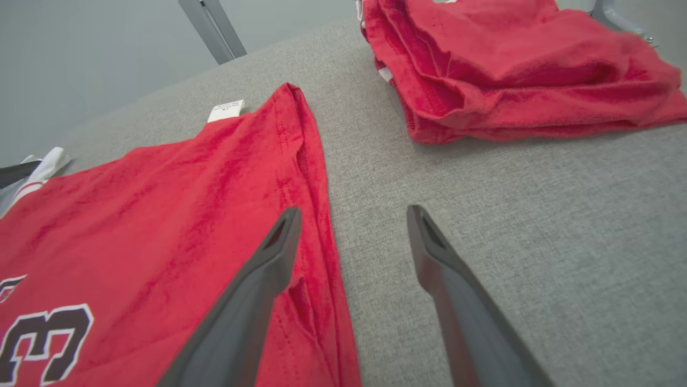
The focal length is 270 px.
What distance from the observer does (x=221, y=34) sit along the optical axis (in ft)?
1.958

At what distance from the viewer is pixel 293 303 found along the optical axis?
0.396 feet

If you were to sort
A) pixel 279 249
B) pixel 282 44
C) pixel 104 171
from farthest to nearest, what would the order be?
pixel 282 44 → pixel 104 171 → pixel 279 249

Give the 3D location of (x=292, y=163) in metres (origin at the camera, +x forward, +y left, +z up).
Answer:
(0.166, 0.031, 0.018)

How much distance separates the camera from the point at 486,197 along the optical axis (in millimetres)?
139

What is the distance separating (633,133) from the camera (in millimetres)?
140

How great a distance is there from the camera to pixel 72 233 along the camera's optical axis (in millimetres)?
184

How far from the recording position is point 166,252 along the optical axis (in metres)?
0.154

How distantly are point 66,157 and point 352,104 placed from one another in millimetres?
331

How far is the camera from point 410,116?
0.572ft

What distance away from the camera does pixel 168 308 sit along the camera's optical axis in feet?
0.453

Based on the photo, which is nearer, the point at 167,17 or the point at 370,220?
the point at 370,220

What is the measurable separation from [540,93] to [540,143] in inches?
1.14

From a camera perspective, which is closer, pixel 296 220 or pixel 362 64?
pixel 296 220

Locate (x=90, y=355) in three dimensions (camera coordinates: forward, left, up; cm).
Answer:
(13.3, 13.4, -8.6)

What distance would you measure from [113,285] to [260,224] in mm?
97

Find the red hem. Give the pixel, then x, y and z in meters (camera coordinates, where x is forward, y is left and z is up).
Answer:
(300, 162), at (0.176, 0.028, 0.020)

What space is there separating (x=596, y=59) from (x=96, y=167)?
35.9cm
